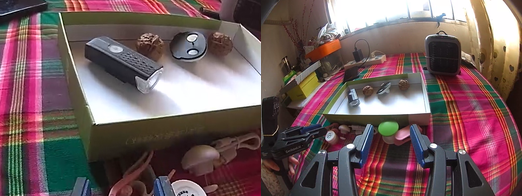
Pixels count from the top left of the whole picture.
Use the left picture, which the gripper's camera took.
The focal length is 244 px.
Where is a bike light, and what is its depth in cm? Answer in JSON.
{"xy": [124, 63], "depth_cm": 19.2}
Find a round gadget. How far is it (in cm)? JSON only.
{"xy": [187, 46], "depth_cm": 24.7}
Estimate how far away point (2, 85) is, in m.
0.19
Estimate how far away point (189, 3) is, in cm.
41.9
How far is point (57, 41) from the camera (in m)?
0.24
